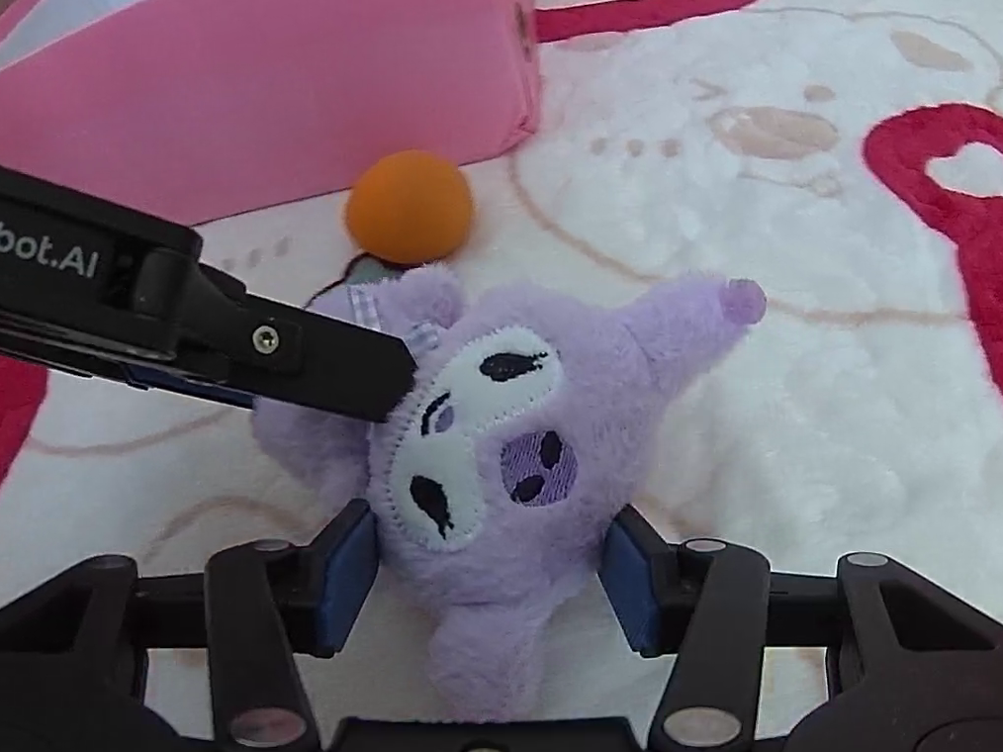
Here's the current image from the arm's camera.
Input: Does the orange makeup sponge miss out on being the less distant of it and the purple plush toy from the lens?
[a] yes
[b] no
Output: a
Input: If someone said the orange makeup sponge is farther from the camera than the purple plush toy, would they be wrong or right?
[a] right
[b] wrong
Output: a
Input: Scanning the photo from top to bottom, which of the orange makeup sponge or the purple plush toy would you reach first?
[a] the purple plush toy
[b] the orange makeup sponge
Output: b
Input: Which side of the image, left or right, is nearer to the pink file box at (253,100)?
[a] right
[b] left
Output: b
